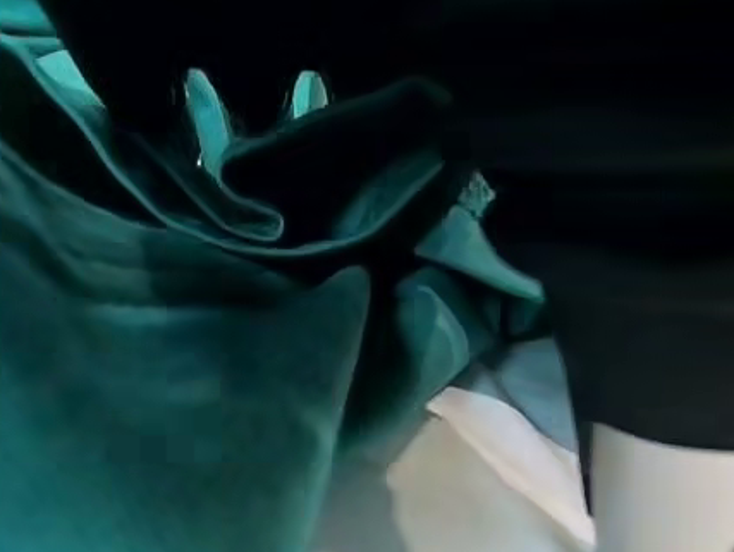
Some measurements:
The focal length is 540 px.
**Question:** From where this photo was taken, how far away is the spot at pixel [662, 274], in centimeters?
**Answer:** about 6.9 cm

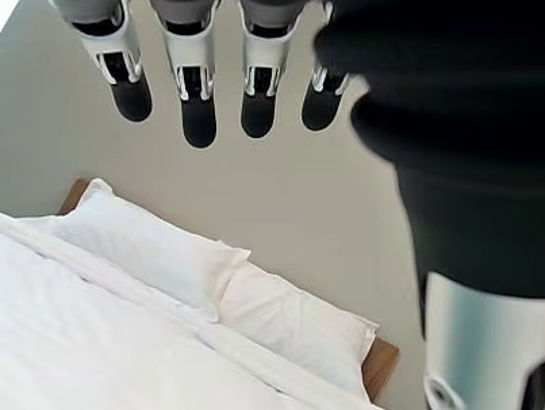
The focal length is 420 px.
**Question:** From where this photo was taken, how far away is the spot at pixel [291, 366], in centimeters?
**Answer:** about 103.3 cm

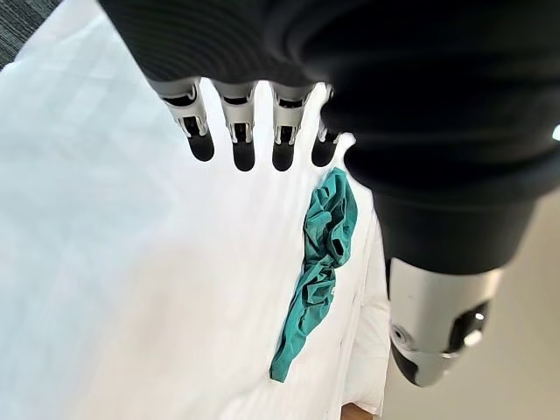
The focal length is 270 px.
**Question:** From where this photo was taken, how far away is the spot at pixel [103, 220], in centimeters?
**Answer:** about 20.9 cm

